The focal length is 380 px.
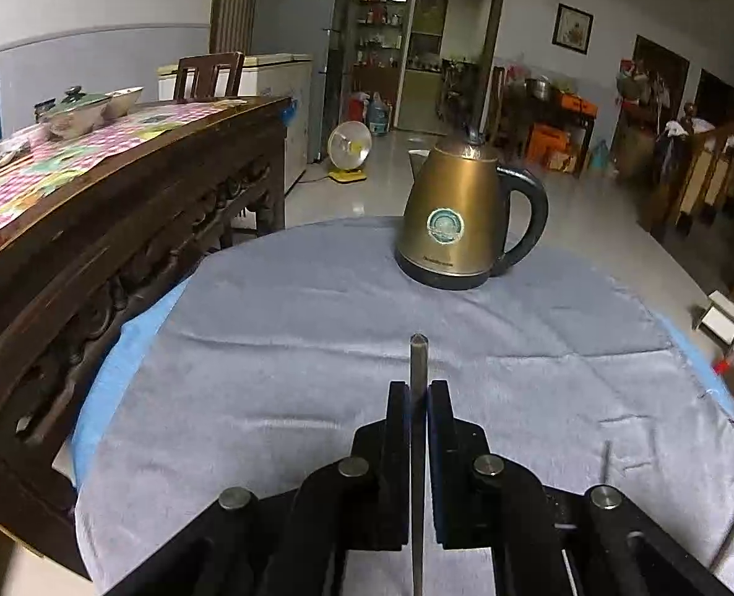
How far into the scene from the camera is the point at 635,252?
7.144 ft

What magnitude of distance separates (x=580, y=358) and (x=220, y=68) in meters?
1.425

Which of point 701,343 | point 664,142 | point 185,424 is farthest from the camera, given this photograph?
point 664,142

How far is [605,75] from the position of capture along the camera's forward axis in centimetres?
341.0

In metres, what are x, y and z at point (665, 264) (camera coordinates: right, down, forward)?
(2.110, -0.238, 2.085)

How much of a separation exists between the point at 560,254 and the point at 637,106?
15.613ft

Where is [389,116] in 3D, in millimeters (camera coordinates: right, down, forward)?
(225, -2143, 4135)

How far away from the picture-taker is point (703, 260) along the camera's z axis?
196.0 centimetres

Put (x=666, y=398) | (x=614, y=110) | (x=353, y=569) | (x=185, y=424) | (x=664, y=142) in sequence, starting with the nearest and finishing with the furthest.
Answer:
(x=353, y=569) → (x=185, y=424) → (x=666, y=398) → (x=664, y=142) → (x=614, y=110)

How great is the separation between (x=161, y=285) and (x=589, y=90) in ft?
16.353

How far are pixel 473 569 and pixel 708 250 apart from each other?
3088 millimetres

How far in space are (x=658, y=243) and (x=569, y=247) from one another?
45.97 inches

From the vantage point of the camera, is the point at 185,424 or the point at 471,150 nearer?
the point at 185,424

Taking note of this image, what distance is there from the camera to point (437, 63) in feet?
13.213

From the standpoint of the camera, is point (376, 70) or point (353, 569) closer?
point (353, 569)

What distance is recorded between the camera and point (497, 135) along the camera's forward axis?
3.996 metres

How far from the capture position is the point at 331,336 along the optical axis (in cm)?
46.1

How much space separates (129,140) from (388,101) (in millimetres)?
4320

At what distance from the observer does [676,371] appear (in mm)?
427

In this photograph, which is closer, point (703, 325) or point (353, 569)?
point (353, 569)

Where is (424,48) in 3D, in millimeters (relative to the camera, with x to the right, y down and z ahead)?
(623, -3088, 3933)

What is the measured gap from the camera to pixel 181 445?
0.318m

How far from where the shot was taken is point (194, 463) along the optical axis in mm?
306
